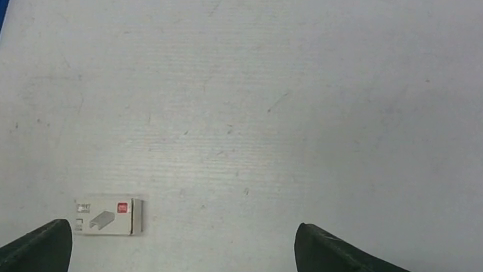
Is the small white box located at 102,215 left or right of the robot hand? left
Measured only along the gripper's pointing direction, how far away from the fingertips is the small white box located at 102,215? approx. 10.7 cm
